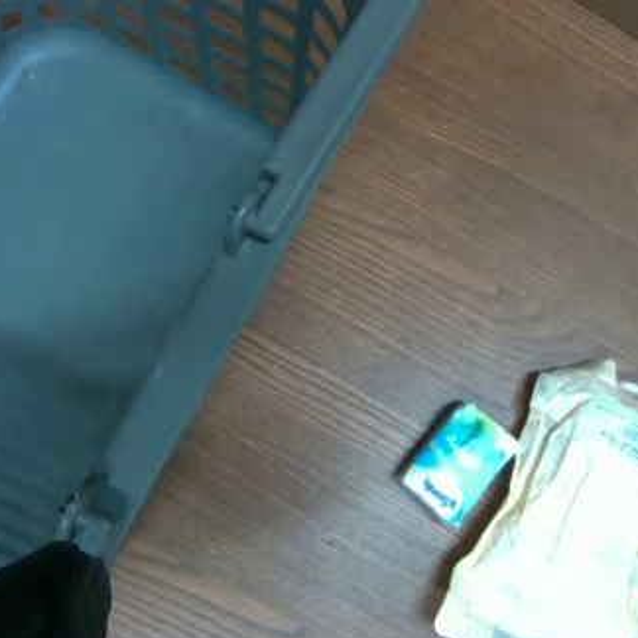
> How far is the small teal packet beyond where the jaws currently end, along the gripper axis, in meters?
About 0.296 m
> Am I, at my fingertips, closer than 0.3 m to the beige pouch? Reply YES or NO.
NO
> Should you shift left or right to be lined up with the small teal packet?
Right
